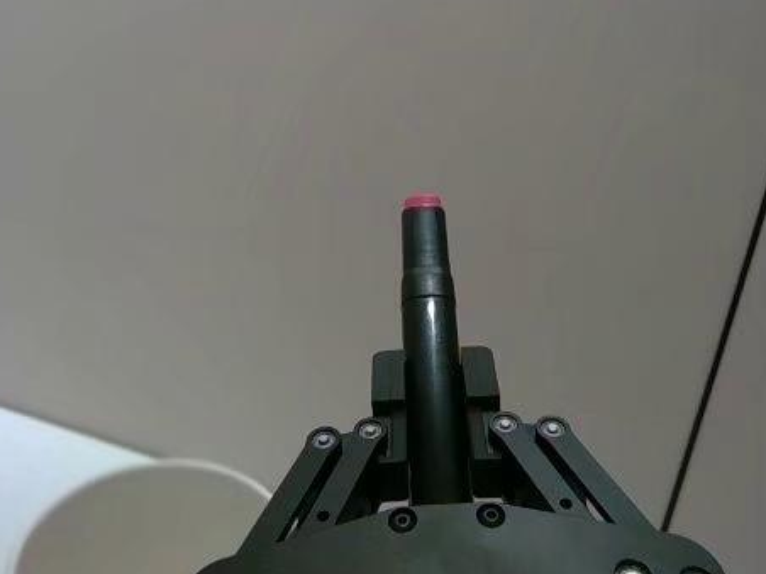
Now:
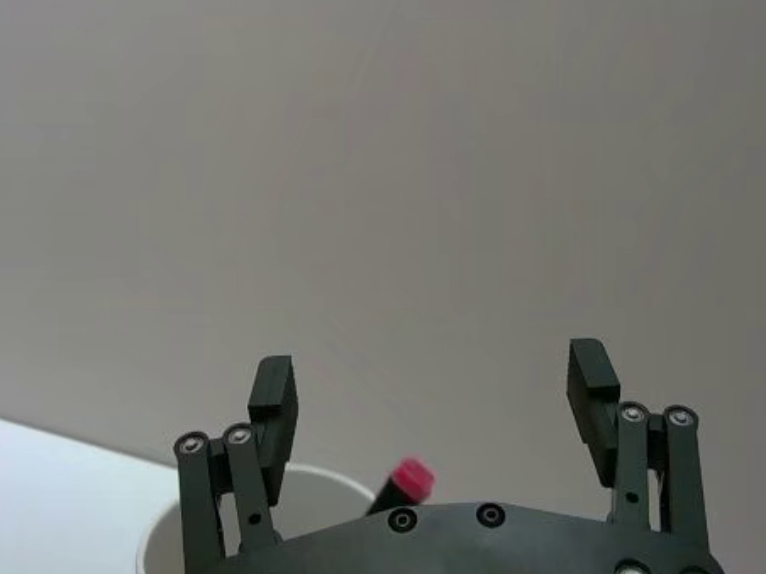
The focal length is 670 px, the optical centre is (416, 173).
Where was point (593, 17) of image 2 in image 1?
[543, 14]
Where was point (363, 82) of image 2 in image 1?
[299, 52]
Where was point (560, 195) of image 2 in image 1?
[489, 191]
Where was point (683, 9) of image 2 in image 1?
[632, 17]
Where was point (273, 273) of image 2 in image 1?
[188, 240]
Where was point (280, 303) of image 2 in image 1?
[193, 272]
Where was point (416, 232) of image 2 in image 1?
[340, 213]
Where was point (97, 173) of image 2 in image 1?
[1, 117]
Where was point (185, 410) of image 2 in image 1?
[84, 372]
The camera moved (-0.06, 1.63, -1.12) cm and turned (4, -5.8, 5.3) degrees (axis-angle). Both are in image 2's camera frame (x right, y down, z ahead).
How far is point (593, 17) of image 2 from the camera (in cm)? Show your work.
In image 1: (543, 14)
Lens distortion: small
Corrected for the turn = (543, 14) rotated by (-4, 5.8, -5.3) degrees = (599, 45)
Parallax in y = 45 - 17 = 28 px
Pixels from centre = 45 - 173 = -128 px
Depth = (focal length × move down - pixels from centre × move ahead) / parallax = (670 × 1.63 - (-128) × (-1.12)) / 28 = (1092.1 - 143.36) / 28 = 948.74 / 28 = 33.9 cm
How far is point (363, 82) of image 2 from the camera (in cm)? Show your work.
In image 1: (299, 52)
Lens distortion: small
Corrected for the turn = (299, 52) rotated by (-4, 5.8, -5.3) degrees = (360, 109)
Parallax in y = 109 - 82 = 27 px
Pixels from centre = 109 - 173 = -64 px
Depth = (focal length × move down - pixels from centre × move ahead) / parallax = (670 × 1.63 - (-64) × (-1.12)) / 27 = (1092.1 - 71.68) / 27 = 1020.42 / 27 = 37.8 cm
